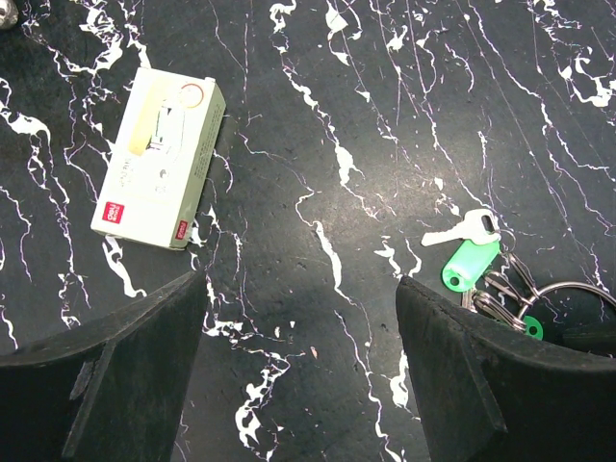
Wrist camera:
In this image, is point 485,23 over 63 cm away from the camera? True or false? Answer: false
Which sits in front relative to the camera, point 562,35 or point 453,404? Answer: point 453,404
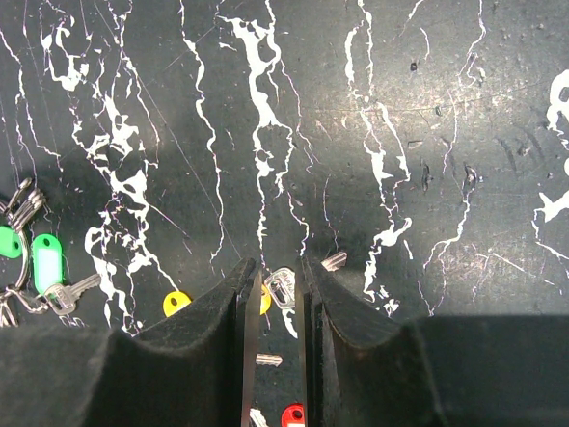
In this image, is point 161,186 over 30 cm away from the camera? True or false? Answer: false
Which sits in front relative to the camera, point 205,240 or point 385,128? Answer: point 385,128
